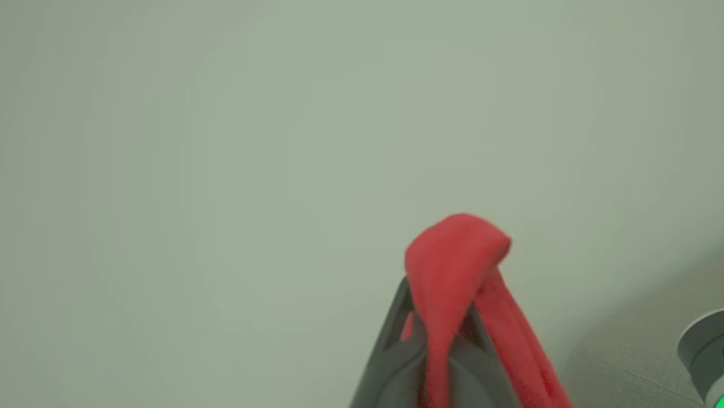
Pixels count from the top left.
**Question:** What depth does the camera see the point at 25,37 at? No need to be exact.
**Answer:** approximately 436 mm

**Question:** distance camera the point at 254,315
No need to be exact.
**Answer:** approximately 538 mm

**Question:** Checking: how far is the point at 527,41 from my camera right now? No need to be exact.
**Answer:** approximately 606 mm

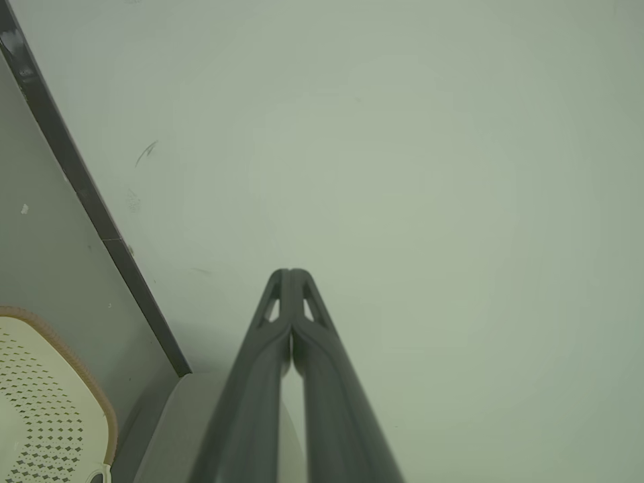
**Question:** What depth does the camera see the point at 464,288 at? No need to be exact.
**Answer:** approximately 641 mm

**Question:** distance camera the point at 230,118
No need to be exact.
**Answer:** approximately 482 mm

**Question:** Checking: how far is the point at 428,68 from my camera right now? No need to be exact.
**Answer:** approximately 439 mm

